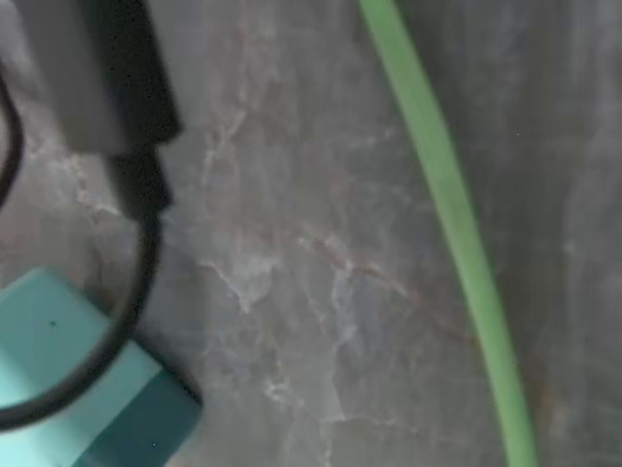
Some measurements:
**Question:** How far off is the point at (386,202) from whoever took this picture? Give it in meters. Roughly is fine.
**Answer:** 0.08 meters.

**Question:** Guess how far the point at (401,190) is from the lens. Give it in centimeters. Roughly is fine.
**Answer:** 8 centimeters.

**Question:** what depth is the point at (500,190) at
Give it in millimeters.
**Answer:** 72 millimeters.

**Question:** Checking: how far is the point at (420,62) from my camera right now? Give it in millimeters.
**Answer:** 73 millimeters.

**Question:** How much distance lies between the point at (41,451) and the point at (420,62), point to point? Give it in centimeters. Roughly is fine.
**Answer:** 9 centimeters.

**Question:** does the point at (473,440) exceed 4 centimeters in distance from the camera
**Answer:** Yes.

